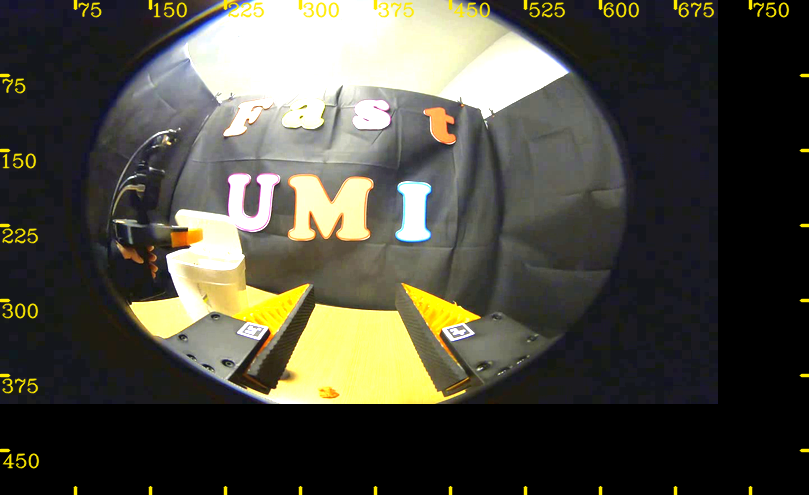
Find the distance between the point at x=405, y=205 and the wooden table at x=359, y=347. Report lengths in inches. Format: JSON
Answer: {"value_in": 23.9}
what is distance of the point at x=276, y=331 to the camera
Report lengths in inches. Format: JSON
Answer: {"value_in": 3.0}
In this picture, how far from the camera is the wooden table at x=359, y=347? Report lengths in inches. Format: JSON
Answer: {"value_in": 15.8}
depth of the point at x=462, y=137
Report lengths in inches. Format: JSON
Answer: {"value_in": 29.3}
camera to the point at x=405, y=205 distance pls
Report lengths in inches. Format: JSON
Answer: {"value_in": 28.4}
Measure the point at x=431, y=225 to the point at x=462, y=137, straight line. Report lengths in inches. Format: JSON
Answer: {"value_in": 22.1}
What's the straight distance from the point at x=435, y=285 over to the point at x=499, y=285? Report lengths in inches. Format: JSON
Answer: {"value_in": 14.1}
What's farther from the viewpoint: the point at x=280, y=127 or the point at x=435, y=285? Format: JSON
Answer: {"value": "point at x=280, y=127"}
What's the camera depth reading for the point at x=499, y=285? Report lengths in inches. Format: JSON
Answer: {"value_in": 24.5}
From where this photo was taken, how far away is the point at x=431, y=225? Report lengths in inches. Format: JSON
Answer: {"value_in": 28.0}
